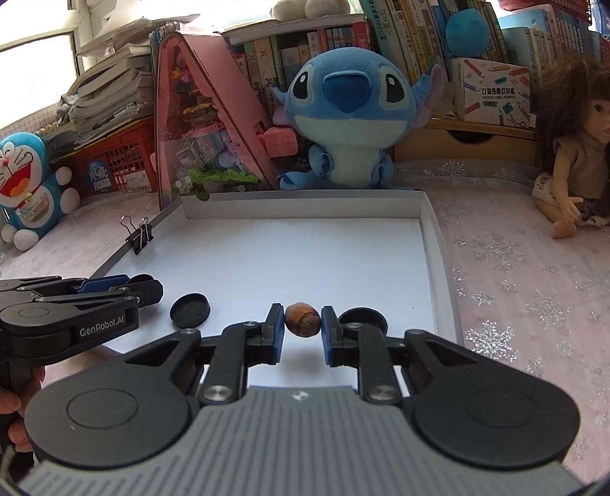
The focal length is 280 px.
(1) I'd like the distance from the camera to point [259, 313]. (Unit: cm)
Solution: 20.9
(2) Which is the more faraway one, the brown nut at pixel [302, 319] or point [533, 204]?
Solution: point [533, 204]
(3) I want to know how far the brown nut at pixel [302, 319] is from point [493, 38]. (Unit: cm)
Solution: 49.3
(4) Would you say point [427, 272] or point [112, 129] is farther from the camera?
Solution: point [112, 129]
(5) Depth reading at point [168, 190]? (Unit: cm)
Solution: 36.2
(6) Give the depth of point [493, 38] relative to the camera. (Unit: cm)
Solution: 28.0
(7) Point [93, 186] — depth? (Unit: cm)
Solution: 49.9
